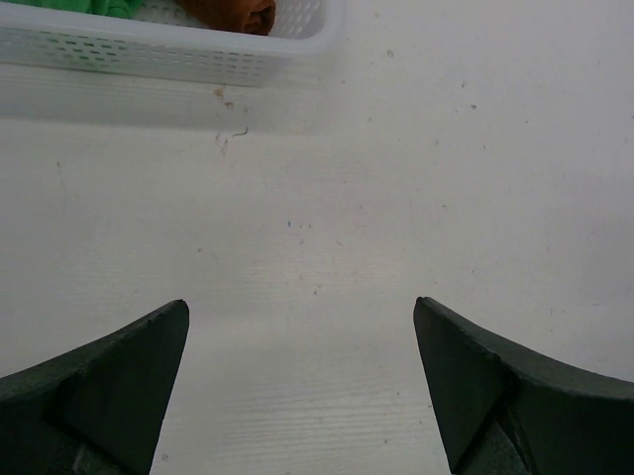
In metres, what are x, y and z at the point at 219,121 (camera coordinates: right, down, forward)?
(-0.090, -0.104, 0.334)

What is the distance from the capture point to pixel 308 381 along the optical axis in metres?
0.315

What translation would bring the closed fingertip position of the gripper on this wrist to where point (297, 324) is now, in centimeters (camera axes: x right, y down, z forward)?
(-1.3, 4.5, 17.2)

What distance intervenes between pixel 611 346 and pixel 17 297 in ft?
1.805

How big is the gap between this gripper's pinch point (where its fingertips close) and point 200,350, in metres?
0.181

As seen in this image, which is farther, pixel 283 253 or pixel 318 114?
pixel 318 114

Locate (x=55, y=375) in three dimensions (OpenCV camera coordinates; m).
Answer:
(-0.056, 0.028, 0.080)

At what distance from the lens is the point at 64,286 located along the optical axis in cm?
27.8

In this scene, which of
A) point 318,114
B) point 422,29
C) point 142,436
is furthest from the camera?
point 422,29

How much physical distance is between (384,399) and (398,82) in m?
0.308

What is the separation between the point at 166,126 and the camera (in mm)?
321

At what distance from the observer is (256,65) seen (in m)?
0.324

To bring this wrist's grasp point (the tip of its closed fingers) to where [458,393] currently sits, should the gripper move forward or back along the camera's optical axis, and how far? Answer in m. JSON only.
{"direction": "back", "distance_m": 0.043}

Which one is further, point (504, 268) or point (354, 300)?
point (504, 268)

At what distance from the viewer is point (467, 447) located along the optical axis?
0.100 meters

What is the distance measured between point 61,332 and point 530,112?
0.506 metres

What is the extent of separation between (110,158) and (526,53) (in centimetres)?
46.8

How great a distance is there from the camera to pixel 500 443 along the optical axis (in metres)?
0.082

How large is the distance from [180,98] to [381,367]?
28.9 cm

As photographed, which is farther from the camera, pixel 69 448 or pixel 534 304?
pixel 534 304

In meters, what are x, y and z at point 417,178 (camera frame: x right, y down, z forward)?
(0.093, -0.061, 0.381)

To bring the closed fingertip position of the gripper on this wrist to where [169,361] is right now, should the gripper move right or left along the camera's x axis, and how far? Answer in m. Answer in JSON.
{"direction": "left", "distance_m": 0.043}

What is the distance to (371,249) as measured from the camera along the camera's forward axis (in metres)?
0.353

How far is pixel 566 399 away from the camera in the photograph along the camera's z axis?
0.198 feet

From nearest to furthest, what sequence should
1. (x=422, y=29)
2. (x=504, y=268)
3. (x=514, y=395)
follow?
(x=514, y=395) < (x=504, y=268) < (x=422, y=29)

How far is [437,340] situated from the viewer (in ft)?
0.405

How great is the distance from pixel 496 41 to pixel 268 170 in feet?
1.063
